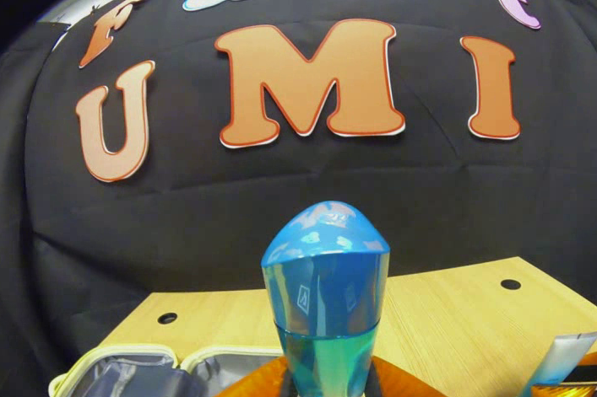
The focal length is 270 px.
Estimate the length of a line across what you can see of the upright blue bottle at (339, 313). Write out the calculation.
True span ≈ 4.0 cm
Endpoints: (270, 302), (379, 320)
Apparent span = √((379 − 270)² + (320 − 302)²) = 110 px
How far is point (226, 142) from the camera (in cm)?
49.0
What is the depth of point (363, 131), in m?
0.507
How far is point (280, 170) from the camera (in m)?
0.533
